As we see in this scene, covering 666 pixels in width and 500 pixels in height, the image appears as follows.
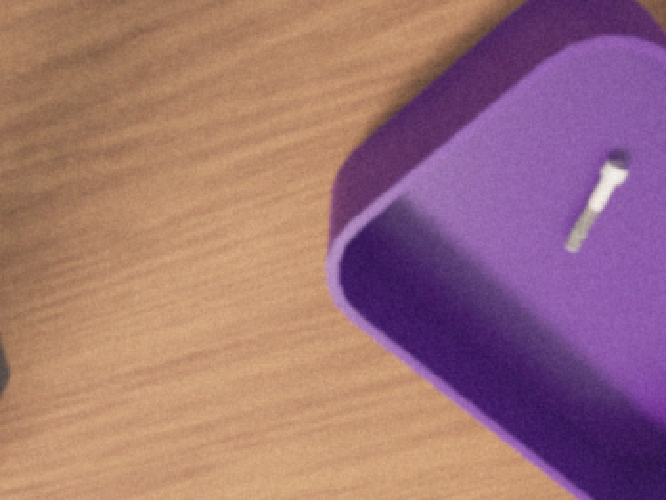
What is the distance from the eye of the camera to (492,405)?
27.0cm

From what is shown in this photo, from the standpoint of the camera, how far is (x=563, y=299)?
279 millimetres

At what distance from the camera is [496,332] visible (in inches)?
11.30

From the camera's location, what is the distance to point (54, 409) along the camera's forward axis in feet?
1.032

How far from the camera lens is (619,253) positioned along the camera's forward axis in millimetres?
269

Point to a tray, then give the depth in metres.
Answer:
(634, 282), 0.275 metres

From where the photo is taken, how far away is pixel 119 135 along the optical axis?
0.840ft

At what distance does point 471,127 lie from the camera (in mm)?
212

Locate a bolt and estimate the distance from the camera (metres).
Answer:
[598,202], 0.254 metres
